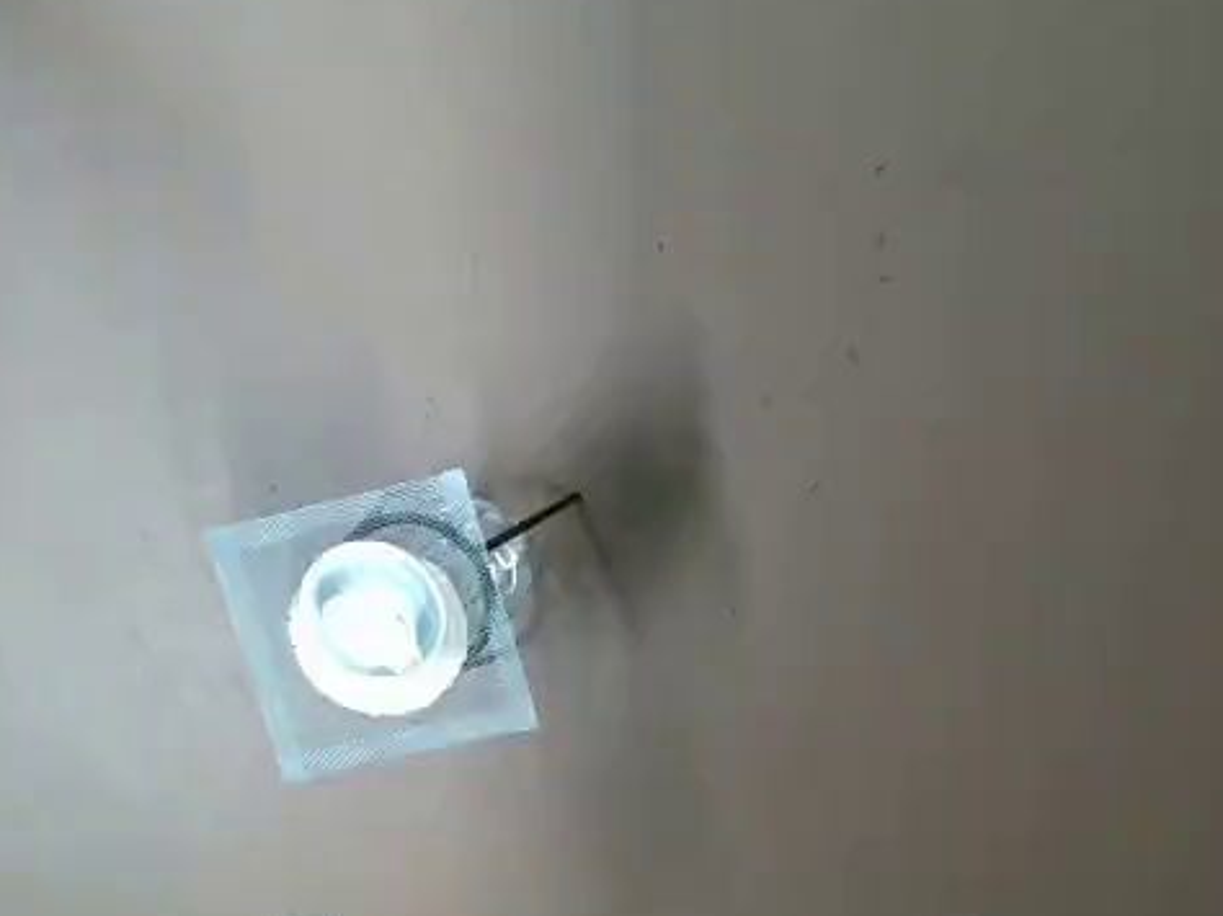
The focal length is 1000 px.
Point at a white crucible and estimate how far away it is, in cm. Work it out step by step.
Location: (328, 641)
Opposite edges: (297, 590), (461, 672)
Size in the image = √((461 - 297)² + (672 - 590)²) = 183 px
Physical size ≈ 8.4 cm
Depth = focal length · physical size / size in the image = 1000 · 8.4 / 183 = 45.9 cm
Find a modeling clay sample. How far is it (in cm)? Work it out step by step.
Location: (377, 630)
Opposite edges: (297, 590), (461, 672)
Size in the image = √((461 - 297)² + (672 - 590)²) = 183 px
Physical size ≈ 8.4 cm
Depth = focal length · physical size / size in the image = 1000 · 8.4 / 183 = 45.9 cm
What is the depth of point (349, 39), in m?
0.529
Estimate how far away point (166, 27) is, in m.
0.534
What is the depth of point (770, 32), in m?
0.516
